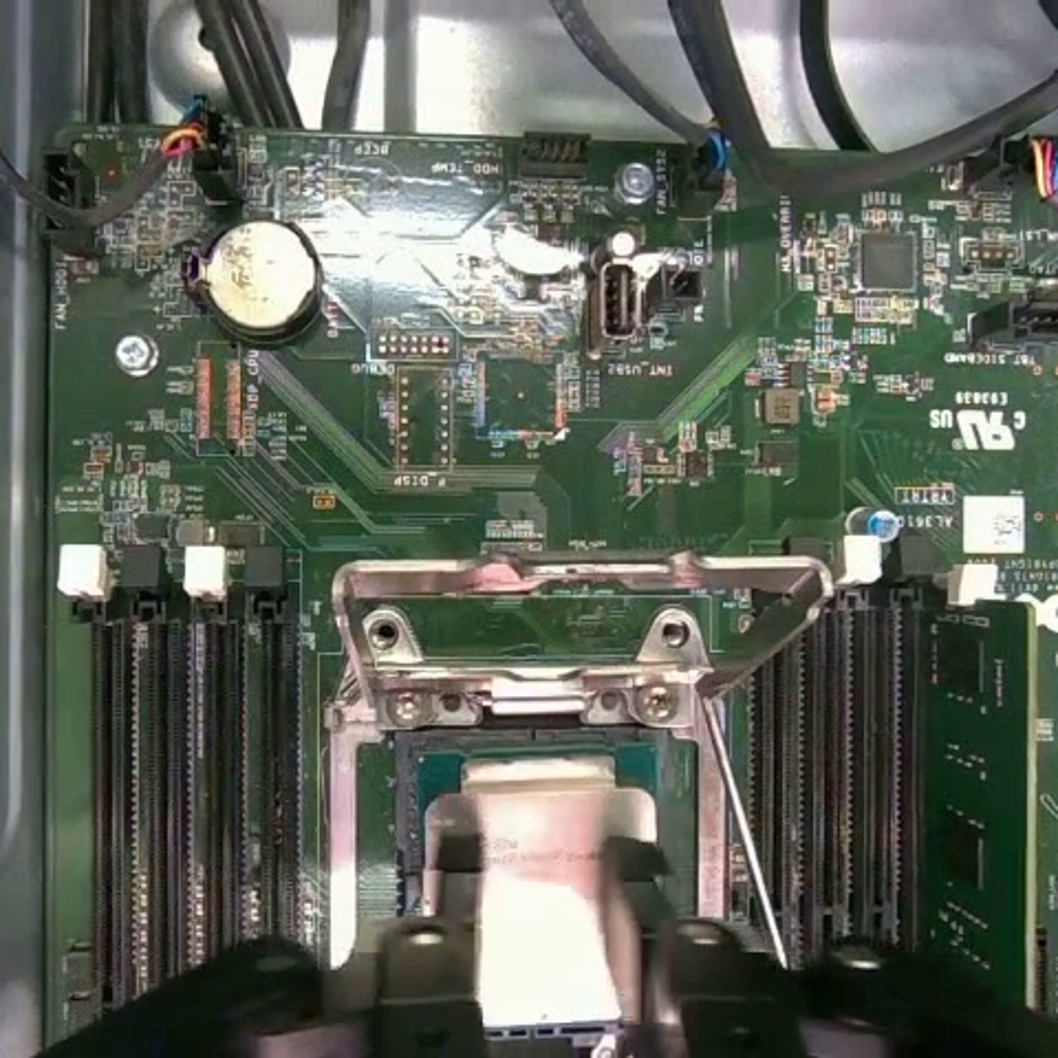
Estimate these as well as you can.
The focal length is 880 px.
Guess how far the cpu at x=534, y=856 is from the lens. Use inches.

Looks like 6.3 inches.

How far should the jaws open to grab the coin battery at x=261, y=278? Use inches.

Best guess: 0.9 inches.

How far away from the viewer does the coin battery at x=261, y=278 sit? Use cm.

Its depth is about 16.0 centimetres.

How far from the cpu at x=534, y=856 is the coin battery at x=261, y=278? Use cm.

Close to 11.7 centimetres.

